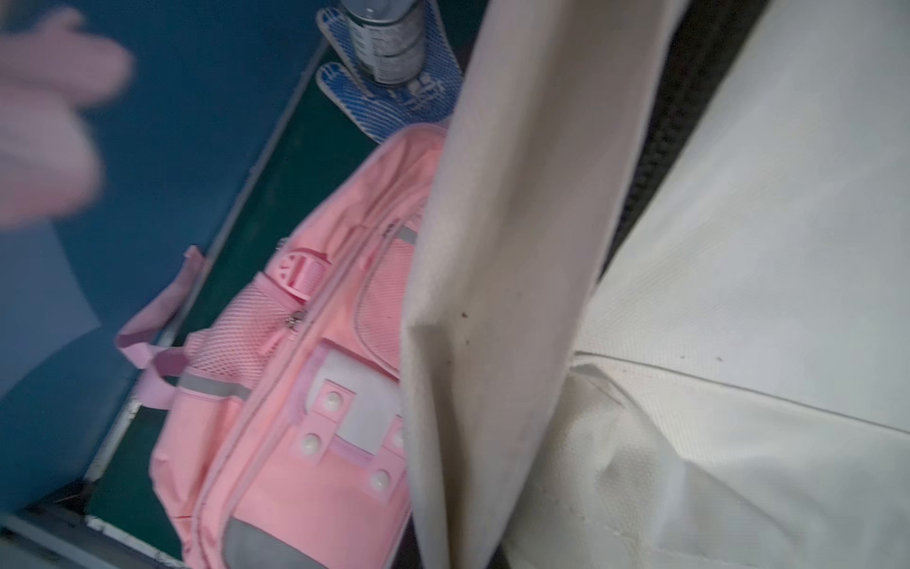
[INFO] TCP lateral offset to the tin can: 5.3 cm to the left.
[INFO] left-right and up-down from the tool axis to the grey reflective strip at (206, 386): 17.7 cm to the left / 7.0 cm down.
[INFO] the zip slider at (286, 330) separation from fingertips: 19.6 cm.
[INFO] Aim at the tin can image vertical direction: Up.
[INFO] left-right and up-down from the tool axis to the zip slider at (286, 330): 12.6 cm to the left / 4.4 cm down.
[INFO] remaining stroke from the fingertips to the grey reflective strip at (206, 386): 11.6 cm.
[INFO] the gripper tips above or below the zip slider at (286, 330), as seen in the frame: Below.
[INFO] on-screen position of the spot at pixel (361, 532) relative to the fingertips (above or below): Below.
